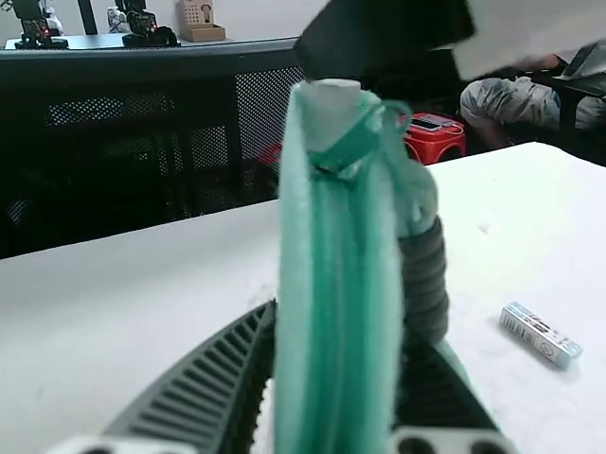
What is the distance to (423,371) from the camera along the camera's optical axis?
10.6 cm

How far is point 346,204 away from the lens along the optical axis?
0.11m

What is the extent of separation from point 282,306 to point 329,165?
39 millimetres

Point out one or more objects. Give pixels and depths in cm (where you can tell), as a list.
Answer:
- white table (115, 303): 37.8 cm
- white round-ended cylinder (330, 95): 11.6 cm
- small pale-blue rectangular case (539, 333): 34.0 cm
- grey ribbed barrel (425, 278)

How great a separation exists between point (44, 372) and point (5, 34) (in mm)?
1850

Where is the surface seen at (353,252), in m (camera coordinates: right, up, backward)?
(0.012, -0.006, -0.106)

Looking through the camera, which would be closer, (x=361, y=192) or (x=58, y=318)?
(x=361, y=192)

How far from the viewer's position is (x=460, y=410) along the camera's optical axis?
0.09 meters

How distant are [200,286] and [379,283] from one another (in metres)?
0.31

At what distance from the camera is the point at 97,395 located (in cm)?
29.7

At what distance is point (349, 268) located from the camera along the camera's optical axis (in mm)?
105

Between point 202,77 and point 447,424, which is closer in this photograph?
point 447,424

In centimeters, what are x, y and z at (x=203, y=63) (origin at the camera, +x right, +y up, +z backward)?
(-10.6, 17.4, -44.9)

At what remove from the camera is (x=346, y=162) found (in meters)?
0.11

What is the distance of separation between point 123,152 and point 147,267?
0.557ft

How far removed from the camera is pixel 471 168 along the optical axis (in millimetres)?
661

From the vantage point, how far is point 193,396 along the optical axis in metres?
0.09

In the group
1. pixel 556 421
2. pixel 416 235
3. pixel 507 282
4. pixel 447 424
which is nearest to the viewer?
pixel 447 424
